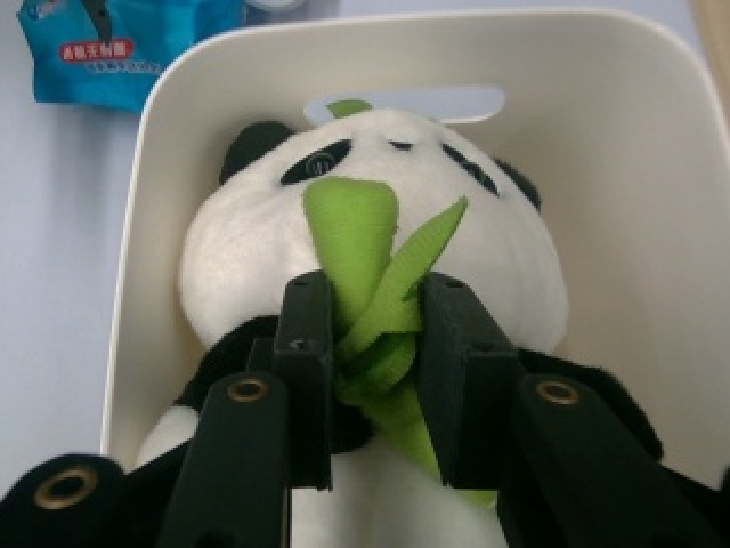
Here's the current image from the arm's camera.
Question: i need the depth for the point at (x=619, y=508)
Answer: 2.1 in

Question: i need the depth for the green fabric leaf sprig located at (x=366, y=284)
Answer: 4.1 in

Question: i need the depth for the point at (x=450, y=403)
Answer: 3.2 in

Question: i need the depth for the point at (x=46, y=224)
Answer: 11.9 in

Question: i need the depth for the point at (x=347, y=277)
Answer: 4.2 in

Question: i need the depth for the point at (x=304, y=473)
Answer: 3.1 in

